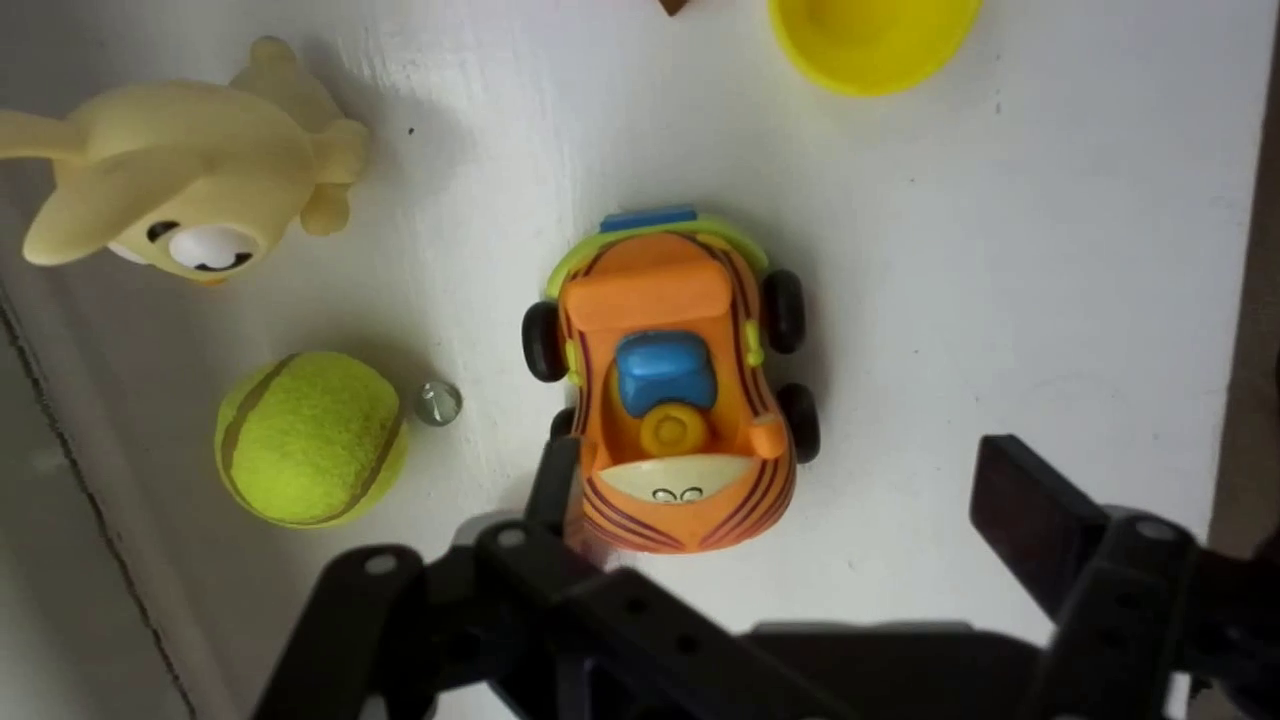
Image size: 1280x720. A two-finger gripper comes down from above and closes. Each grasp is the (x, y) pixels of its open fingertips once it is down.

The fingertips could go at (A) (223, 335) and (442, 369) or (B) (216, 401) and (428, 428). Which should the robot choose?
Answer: B

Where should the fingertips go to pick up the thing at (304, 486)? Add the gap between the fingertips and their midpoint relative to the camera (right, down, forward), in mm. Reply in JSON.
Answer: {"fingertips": [[234, 344], [407, 512]], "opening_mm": 85, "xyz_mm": [-116, 23, 266]}

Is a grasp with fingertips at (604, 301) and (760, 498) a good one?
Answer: No

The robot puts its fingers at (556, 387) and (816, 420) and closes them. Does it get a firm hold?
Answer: Yes

